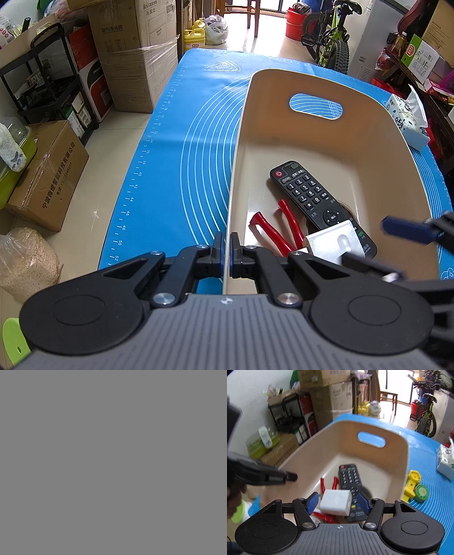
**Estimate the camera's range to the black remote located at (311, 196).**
9.4 inches

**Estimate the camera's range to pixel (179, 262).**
3.3 inches

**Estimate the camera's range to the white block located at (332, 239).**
6.9 inches

